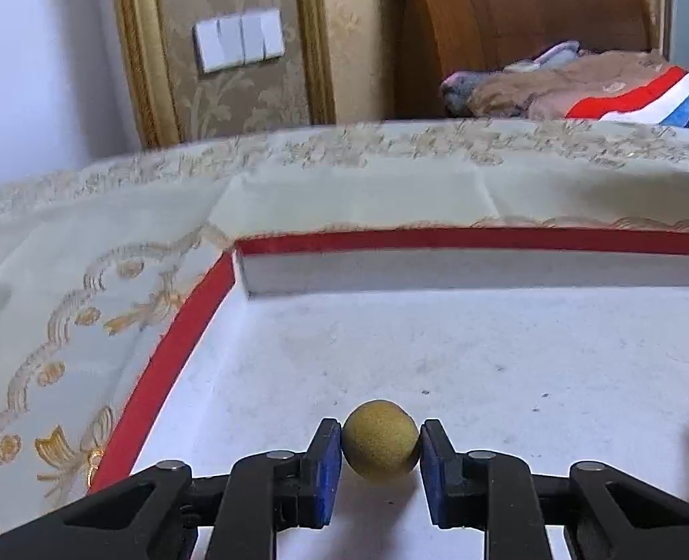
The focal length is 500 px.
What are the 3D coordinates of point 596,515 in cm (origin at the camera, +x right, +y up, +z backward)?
(4.2, -3.9, -6.9)

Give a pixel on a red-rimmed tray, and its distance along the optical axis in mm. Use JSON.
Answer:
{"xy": [492, 240], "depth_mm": 244}

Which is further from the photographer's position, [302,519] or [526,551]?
[302,519]

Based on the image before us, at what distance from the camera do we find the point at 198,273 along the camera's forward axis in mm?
289

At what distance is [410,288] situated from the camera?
25.8 cm

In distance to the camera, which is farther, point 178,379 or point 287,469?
point 178,379

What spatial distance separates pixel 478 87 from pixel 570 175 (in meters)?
0.702

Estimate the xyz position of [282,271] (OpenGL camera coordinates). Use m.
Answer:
(-0.032, 0.004, -0.259)

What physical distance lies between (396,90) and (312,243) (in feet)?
3.324

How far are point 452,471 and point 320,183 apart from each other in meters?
0.322

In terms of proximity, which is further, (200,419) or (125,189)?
(125,189)

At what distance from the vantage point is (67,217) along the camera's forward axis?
1.372ft

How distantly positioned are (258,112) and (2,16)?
20.44 inches

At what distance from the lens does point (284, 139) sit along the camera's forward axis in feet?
1.704

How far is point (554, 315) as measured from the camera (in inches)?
9.08

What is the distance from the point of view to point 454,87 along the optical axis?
101.6 cm

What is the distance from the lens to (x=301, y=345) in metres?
0.234

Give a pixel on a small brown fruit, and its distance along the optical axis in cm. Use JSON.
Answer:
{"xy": [382, 440], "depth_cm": 13.6}

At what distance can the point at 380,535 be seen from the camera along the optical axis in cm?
14.9
